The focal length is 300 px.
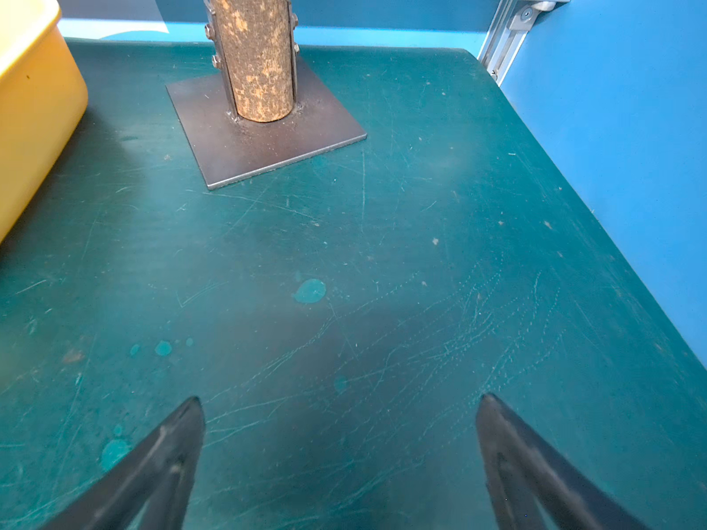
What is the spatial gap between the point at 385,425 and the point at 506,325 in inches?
3.99

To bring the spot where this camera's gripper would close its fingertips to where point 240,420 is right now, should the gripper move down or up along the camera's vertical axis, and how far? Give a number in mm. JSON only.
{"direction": "down", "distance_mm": 26}

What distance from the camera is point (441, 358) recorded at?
0.183 metres

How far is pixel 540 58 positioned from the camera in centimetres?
36.5

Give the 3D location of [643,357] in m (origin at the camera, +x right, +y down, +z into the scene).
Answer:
(0.184, 0.055, 0.205)

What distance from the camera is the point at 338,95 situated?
31.4 cm

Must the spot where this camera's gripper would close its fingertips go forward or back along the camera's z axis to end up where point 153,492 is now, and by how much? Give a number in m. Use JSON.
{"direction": "back", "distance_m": 0.024}

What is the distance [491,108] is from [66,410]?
42.6 centimetres

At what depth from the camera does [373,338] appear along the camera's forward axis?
183 millimetres

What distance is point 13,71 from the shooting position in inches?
6.20

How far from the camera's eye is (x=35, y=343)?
0.151 m

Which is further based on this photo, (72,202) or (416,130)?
(416,130)

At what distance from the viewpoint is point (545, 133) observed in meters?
0.362

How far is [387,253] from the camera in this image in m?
0.217

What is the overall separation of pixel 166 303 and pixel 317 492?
0.128 meters

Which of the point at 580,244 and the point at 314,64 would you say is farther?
the point at 314,64

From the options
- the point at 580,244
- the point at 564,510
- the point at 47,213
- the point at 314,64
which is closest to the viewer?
the point at 564,510

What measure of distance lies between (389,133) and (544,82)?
0.216 meters

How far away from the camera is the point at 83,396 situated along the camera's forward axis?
14.3cm

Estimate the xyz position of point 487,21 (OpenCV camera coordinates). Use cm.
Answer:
(17.5, -29.9, 39.5)

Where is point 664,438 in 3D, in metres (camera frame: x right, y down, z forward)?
(0.171, 0.089, 0.180)

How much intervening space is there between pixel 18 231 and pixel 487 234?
13.10 inches

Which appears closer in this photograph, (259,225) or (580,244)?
(259,225)

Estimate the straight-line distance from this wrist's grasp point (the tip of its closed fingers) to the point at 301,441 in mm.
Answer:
68

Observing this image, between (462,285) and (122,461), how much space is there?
0.649 ft

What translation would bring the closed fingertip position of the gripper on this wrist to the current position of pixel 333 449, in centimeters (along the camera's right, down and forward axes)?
(-0.9, 3.7, 5.4)

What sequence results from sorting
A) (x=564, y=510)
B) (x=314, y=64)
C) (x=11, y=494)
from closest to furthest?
(x=564, y=510) → (x=11, y=494) → (x=314, y=64)
